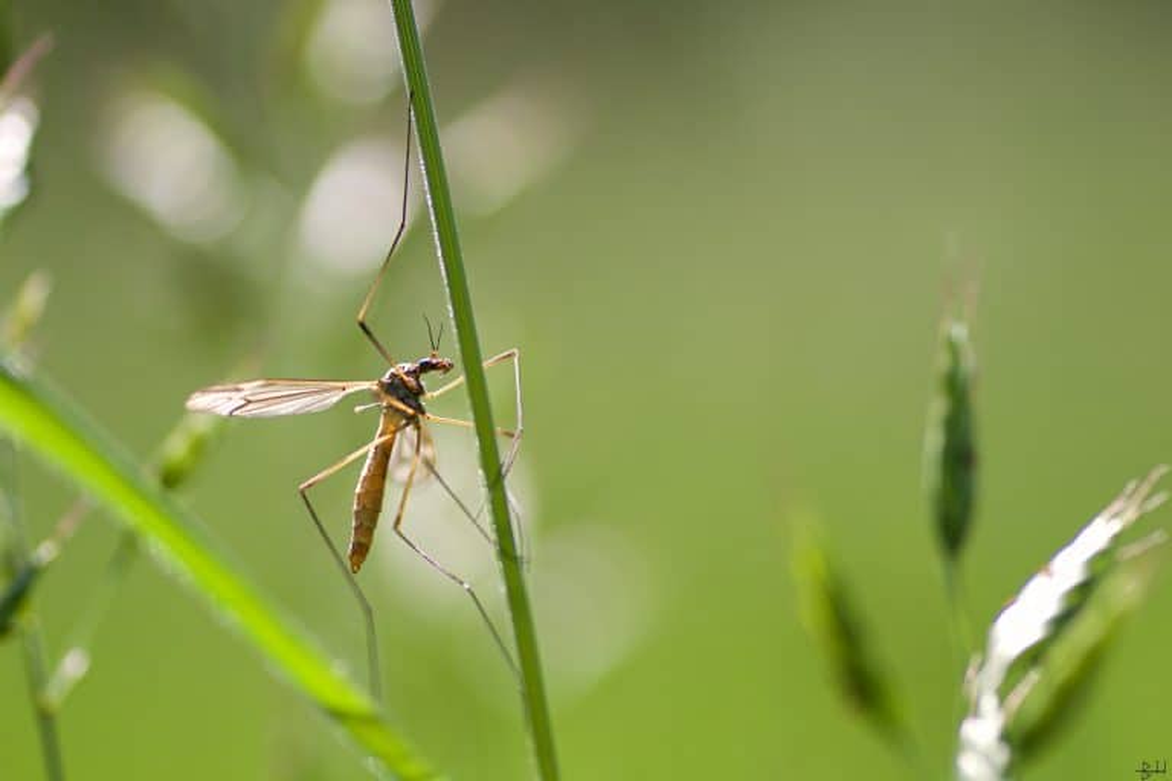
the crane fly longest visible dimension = 0.045 meters
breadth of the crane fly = 0.025 meters
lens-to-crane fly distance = 0.162 meters
